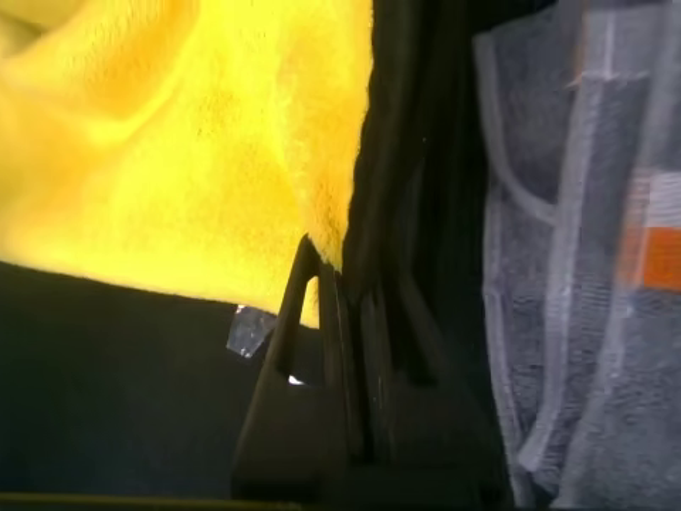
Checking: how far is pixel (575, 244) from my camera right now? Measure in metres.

0.15 metres

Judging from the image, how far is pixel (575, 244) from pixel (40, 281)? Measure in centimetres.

27 centimetres

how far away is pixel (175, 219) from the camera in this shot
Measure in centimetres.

17 centimetres

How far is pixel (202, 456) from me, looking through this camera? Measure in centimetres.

24 centimetres

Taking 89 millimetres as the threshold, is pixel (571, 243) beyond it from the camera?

yes

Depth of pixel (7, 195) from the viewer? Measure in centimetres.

20 centimetres

